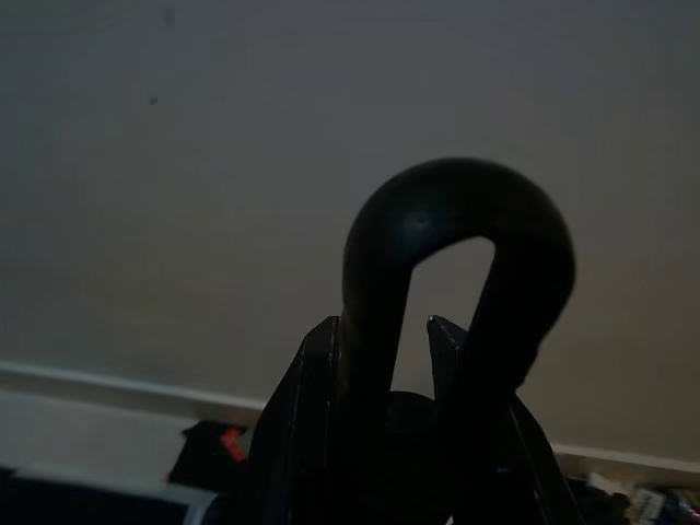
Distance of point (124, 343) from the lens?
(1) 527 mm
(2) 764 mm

(2) 764 mm

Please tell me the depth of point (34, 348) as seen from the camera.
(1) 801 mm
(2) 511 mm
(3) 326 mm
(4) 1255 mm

(1) 801 mm

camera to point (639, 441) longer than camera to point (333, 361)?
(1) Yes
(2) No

(1) Yes

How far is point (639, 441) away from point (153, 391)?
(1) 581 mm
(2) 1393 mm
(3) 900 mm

(3) 900 mm

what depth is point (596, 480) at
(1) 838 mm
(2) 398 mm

(1) 838 mm

